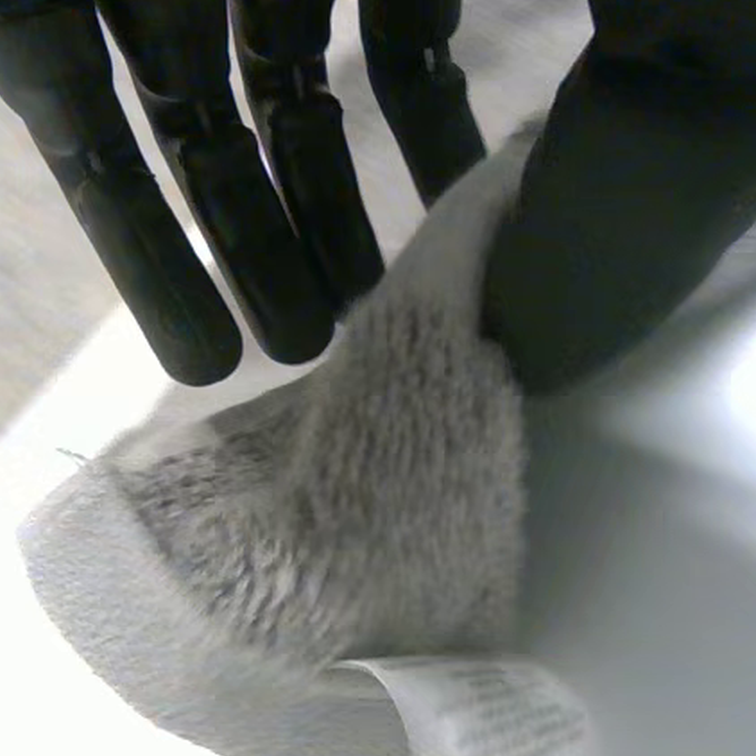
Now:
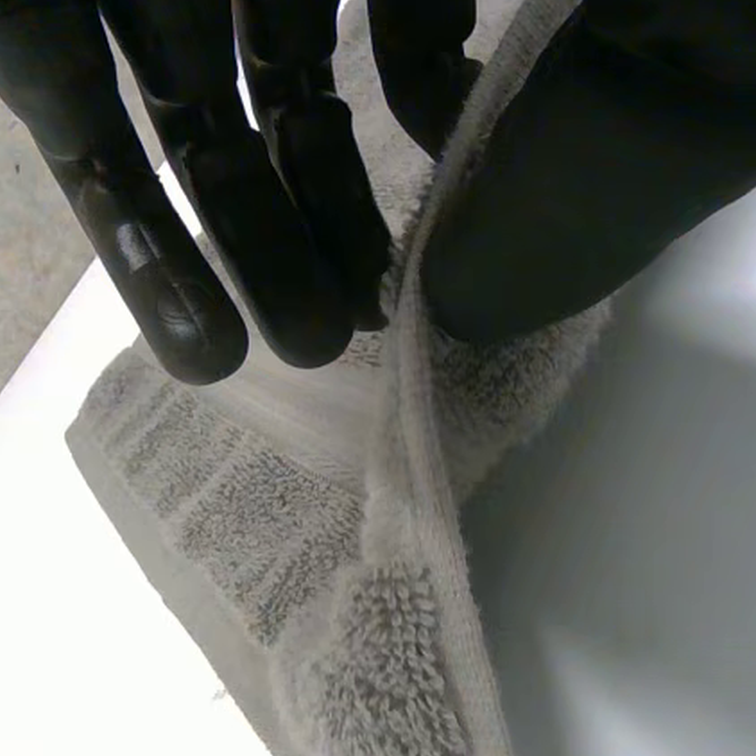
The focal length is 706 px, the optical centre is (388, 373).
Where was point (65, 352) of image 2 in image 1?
[31, 473]
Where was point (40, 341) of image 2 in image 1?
[5, 458]
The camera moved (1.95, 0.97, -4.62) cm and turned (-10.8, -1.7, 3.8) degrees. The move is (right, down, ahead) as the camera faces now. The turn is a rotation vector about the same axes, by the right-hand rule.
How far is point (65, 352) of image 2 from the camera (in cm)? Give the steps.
Match in image 1: (31, 473)
Lens distortion: small
Corrected for the turn = (31, 473) rotated by (10.8, 1.7, -3.8) degrees = (64, 361)
Parallax in y = 361 - 352 = 9 px, too small to triangulate
Depth by eye ~ 60.5 cm
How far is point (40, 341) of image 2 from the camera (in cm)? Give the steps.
Match in image 1: (5, 458)
Lens distortion: small
Corrected for the turn = (5, 458) rotated by (10.8, 1.7, -3.8) degrees = (37, 348)
Parallax in y = 348 - 341 = 7 px, too small to triangulate
Depth by eye ~ 68.2 cm
